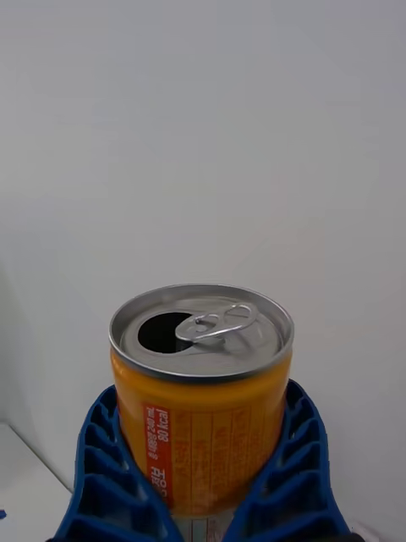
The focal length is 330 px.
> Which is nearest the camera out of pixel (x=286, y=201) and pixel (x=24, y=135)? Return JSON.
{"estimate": "pixel (x=286, y=201)"}
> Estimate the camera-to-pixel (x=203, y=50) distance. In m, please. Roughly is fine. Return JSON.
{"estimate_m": 0.21}
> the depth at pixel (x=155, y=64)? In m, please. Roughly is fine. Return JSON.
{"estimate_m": 0.24}
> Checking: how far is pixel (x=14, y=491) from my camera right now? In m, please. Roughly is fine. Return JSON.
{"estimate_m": 0.53}
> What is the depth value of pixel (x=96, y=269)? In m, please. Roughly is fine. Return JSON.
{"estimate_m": 0.35}
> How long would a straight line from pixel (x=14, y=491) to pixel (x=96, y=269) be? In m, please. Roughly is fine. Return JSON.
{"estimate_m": 0.44}
